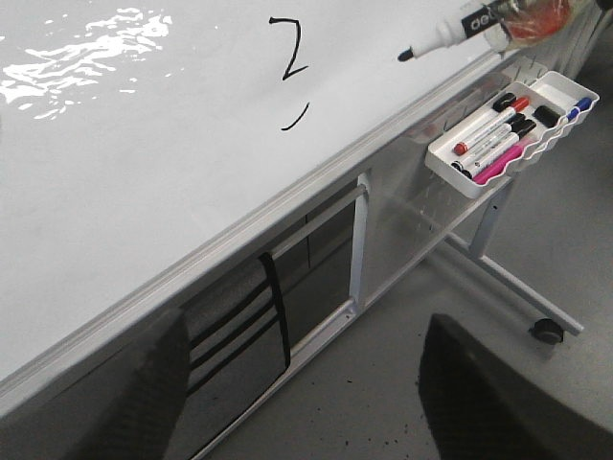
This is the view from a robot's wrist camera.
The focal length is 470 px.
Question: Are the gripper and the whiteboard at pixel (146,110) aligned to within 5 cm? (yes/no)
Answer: no

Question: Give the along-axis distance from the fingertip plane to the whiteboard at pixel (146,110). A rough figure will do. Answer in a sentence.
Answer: Depth-wise, along the approach, the whiteboard at pixel (146,110) lies in front of the fingers by 0.21 m.

